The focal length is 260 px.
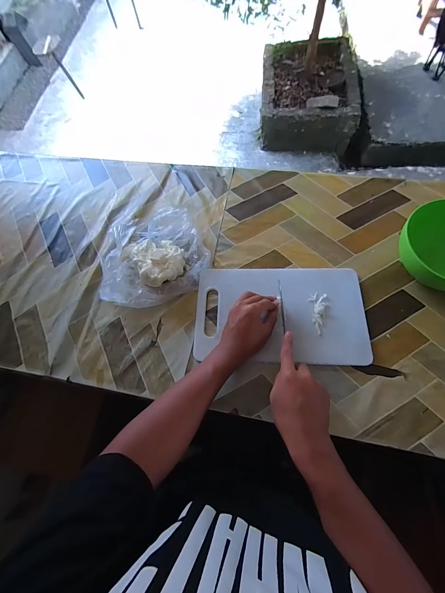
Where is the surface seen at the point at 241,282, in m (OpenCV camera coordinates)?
(0.040, -0.029, 0.555)

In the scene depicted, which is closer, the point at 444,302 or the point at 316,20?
the point at 444,302

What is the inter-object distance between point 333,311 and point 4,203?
876mm

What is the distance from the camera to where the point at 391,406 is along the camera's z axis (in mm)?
452

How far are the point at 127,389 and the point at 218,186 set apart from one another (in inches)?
20.55

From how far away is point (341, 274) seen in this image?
0.54m

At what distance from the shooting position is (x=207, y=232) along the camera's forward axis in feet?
2.05

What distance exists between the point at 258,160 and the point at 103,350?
6.604 feet

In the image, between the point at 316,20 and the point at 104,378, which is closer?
the point at 104,378

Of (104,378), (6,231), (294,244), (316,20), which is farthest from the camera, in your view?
(316,20)

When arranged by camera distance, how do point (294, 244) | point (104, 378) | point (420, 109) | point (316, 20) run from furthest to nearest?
1. point (420, 109)
2. point (316, 20)
3. point (294, 244)
4. point (104, 378)

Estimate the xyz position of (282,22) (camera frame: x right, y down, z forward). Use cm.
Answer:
(43.6, -199.1, 191.7)

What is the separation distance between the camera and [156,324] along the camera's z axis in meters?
0.54

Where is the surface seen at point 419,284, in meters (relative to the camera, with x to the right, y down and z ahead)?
(0.395, -0.023, 0.529)

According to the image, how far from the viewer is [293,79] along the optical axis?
2059 millimetres

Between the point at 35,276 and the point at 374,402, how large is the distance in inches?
29.46

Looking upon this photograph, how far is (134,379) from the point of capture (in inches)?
19.71

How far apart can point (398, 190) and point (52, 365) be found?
85.5 centimetres

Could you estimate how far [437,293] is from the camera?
0.52 m

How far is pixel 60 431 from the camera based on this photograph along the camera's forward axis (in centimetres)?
85.0

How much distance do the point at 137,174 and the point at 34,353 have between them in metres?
0.51

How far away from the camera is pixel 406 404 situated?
1.482 ft
